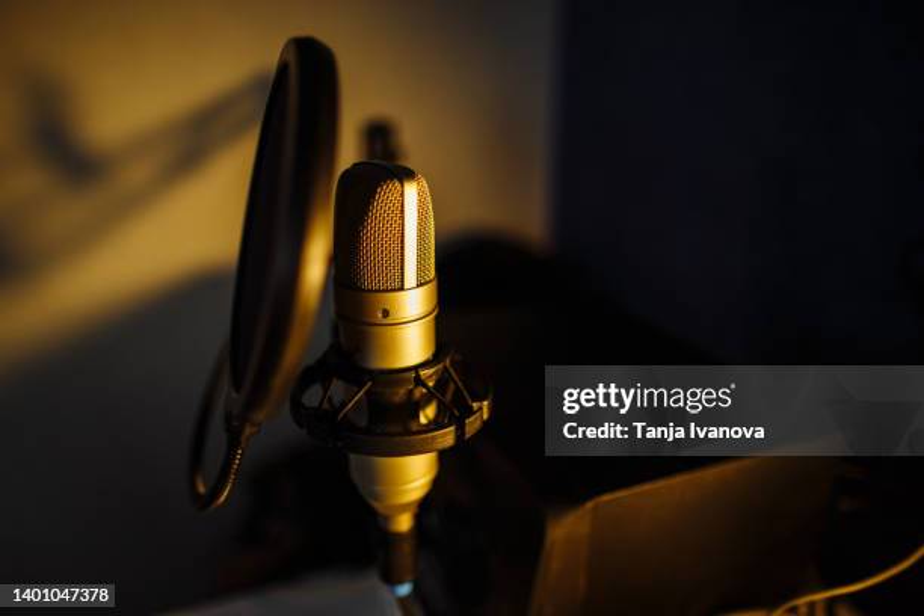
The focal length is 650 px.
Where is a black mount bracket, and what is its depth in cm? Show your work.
Position in the image: (373, 382)
Opposite edges: (290, 403), (491, 405)
Apparent size = √((491 − 290)² + (405 − 403)²) = 201 px
Real size ≈ 10.4 cm
Depth = focal length × real size ÷ apparent size = 650 × 10.4 ÷ 201 = 33.6 cm
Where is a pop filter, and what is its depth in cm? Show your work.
Position in the image: (277, 260)
Opposite edges: (218, 505), (317, 43)
Apparent size = √((317 − 218)² + (505 − 43)²) = 472 px
Real size ≈ 18.9 cm
Depth = focal length × real size ÷ apparent size = 650 × 18.9 ÷ 472 = 26.0 cm
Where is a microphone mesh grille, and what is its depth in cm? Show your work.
Position in the image: (379, 230)
Opposite edges: (370, 165), (388, 290)
Apparent size = √((388 − 370)² + (290 − 165)²) = 126 px
Real size ≈ 6.2 cm
Depth = focal length × real size ÷ apparent size = 650 × 6.2 ÷ 126 = 32.0 cm
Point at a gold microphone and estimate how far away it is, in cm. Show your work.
Position in the image: (388, 358)
Opposite edges: (376, 162), (400, 597)
Apparent size = √((400 − 376)² + (597 − 162)²) = 436 px
Real size ≈ 22.3 cm
Depth = focal length × real size ÷ apparent size = 650 × 22.3 ÷ 436 = 33.2 cm
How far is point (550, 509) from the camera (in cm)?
39.2
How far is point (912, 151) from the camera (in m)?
0.47
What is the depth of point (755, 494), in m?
0.44
